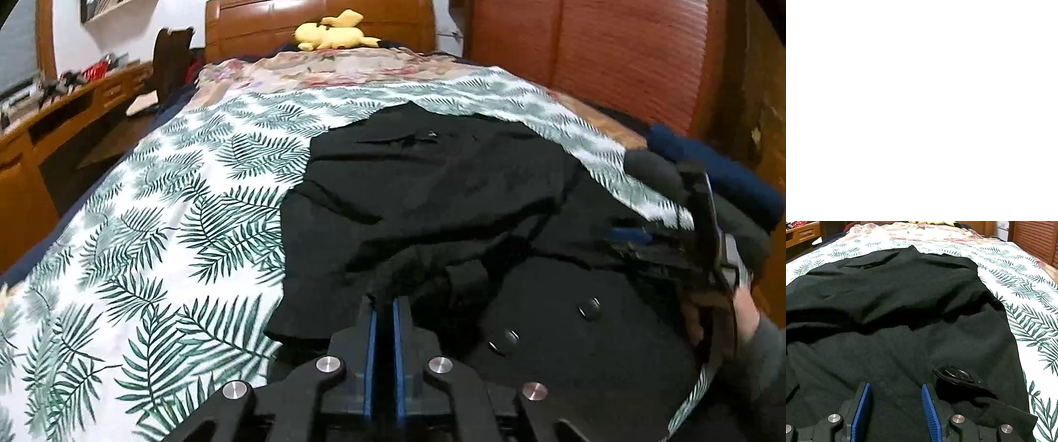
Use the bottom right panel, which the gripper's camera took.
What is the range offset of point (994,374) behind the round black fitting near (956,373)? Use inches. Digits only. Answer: 0.9
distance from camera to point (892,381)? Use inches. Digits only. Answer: 5.1
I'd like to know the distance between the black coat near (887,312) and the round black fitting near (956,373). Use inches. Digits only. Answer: 3.8
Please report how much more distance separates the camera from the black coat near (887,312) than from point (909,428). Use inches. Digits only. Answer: 2.9
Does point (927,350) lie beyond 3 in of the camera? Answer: Yes
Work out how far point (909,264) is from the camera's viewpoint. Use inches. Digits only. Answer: 11.2
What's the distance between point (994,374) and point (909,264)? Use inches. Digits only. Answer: 9.0
